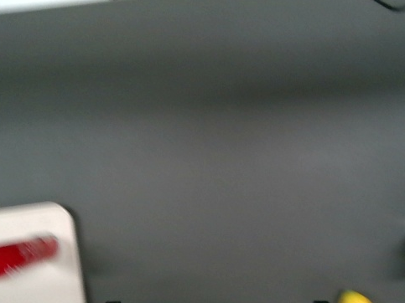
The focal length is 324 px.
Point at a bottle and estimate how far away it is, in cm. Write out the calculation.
Position in the image: (7, 258)
Edge pixels: (4, 244), (14, 271)
Span in pixels = √((14 - 4)² + (271 - 244)²) = 29 px
Physical span ≈ 3.9 cm
Depth = focal length · physical span / span in pixels = 324 · 3.9 / 29 = 43.6 cm
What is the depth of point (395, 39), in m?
0.52
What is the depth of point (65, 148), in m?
0.54
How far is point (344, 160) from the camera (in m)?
0.53
